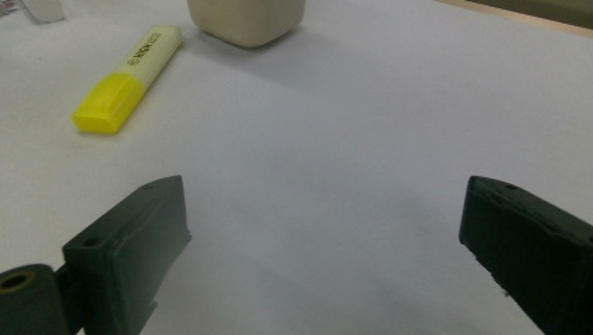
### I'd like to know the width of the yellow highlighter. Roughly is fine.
1 inch

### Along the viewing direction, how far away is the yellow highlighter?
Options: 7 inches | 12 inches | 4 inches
7 inches

